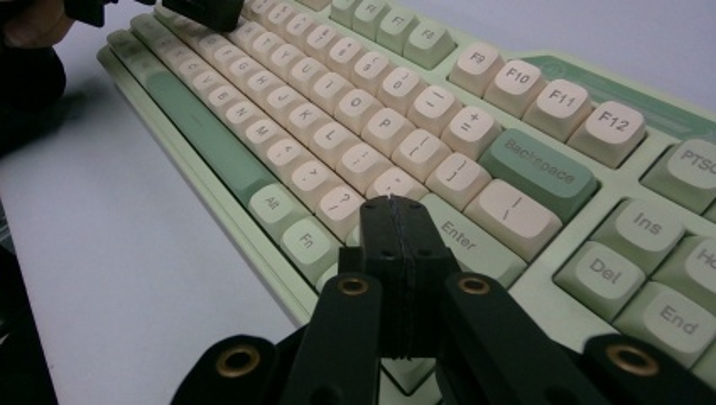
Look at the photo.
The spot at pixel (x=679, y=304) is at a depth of 9.8 cm.
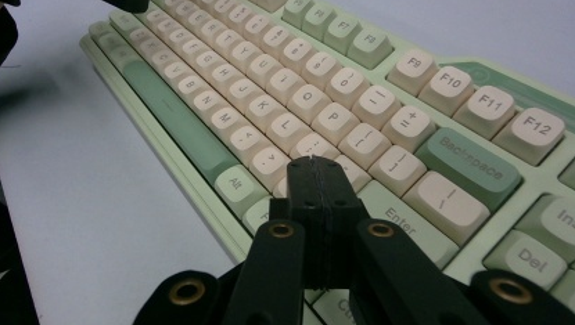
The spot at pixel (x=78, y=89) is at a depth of 24.2 cm.
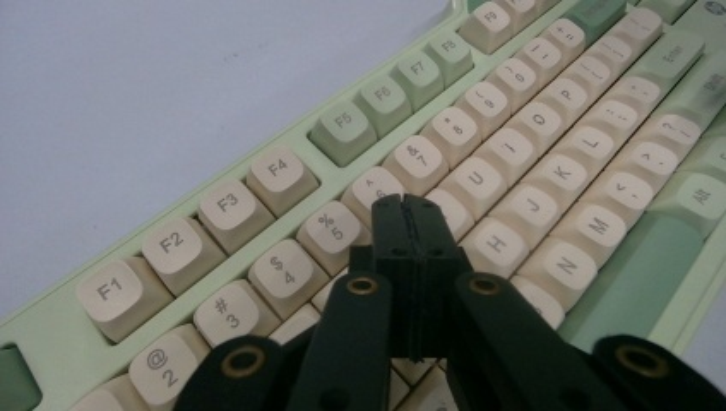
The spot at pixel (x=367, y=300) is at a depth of 6.4 cm.
